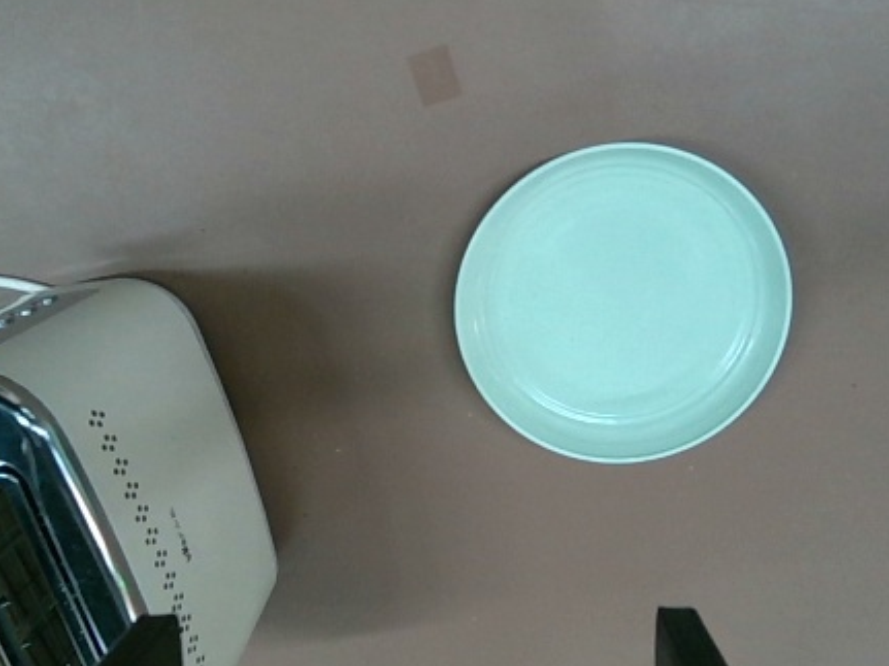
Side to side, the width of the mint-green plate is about 202 millimetres.
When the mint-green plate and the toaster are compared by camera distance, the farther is the mint-green plate.
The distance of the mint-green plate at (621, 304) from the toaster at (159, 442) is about 277 millimetres.
